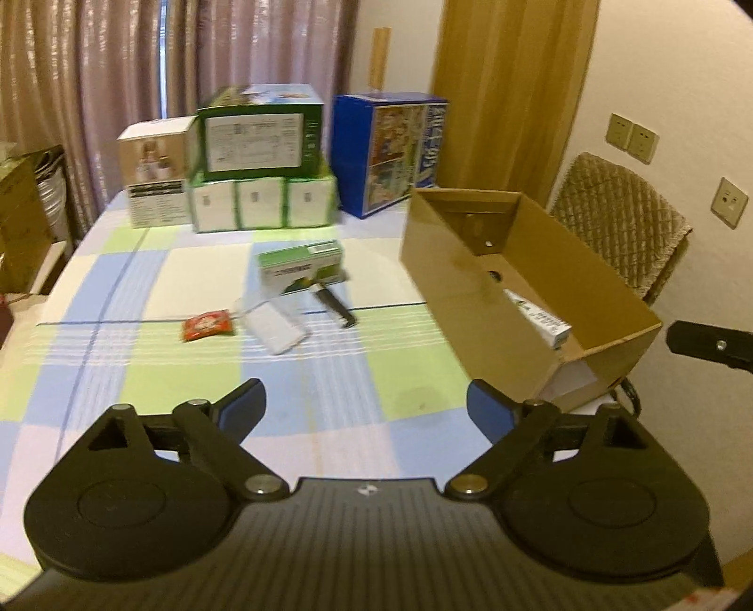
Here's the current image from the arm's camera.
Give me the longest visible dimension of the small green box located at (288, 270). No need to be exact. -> approximately 12 centimetres
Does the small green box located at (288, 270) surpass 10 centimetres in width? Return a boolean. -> false
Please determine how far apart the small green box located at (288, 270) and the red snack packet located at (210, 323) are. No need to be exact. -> approximately 13 centimetres
